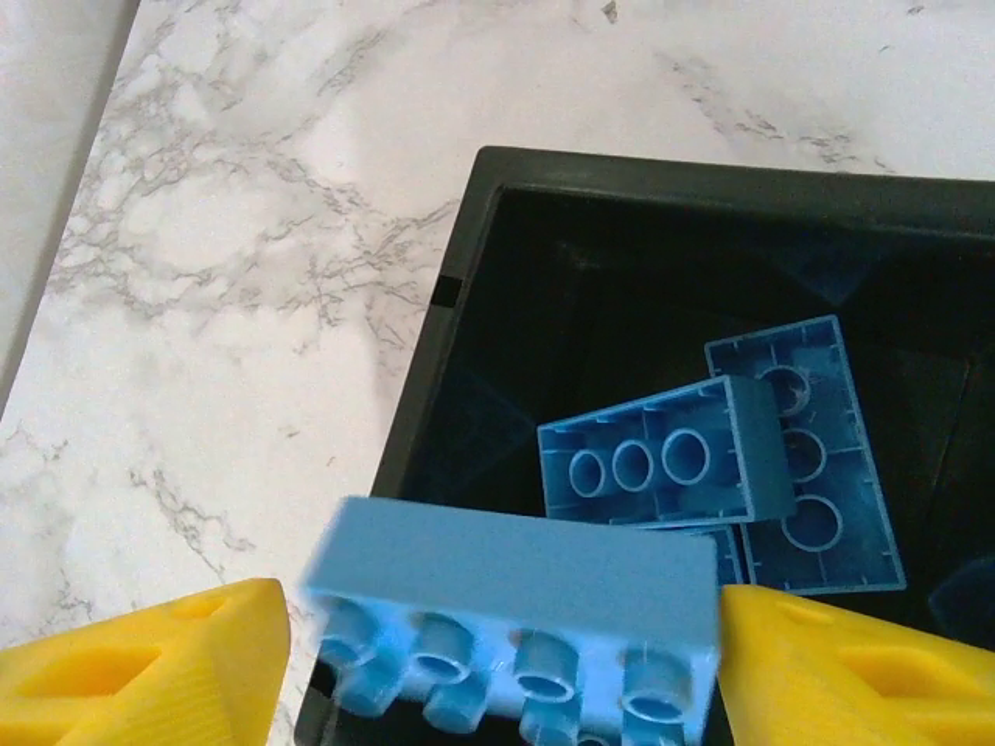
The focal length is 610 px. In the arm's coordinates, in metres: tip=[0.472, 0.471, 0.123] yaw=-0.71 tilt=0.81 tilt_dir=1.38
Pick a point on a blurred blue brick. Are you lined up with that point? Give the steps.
Blurred blue brick: at (513, 583)
Going straight down, the gripper lands at: (501, 614)
Error right in the picture ≈ 0.008 m
Error up in the picture ≈ 0.006 m
Picture right, in the arm's axes = (cos(yaw), sin(yaw)) = (cos(-0.71), sin(-0.71)) = (0.758, -0.652)
Picture up, in the arm's axes = (-sin(yaw), cos(yaw)) = (0.652, 0.758)
Move = error right * picture right + error up * picture up = 0.008 * (0.758, -0.652) + 0.006 * (0.652, 0.758) = (0.010, -0.001) m
Goal = tip + move = (0.472, 0.471) + (0.010, -0.001) = (0.482, 0.470) m
Distance to move = sqrt(0.010^2 + (-0.001)^2) = 0.010 m
Lined up (within 0.02 m)? 0.010 < 0.02, so yes
